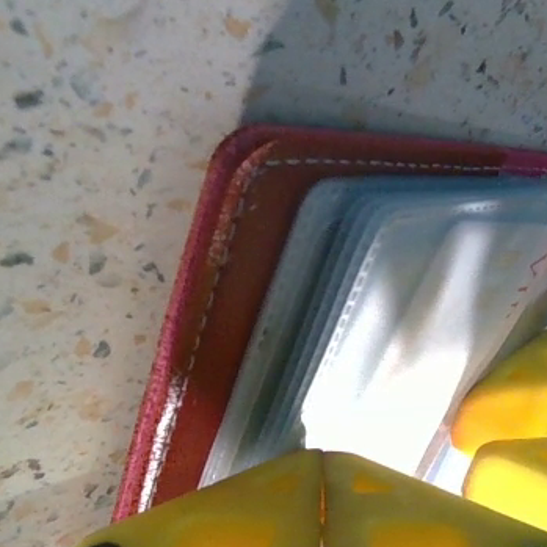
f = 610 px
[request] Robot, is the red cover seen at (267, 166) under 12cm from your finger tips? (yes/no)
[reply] Yes.
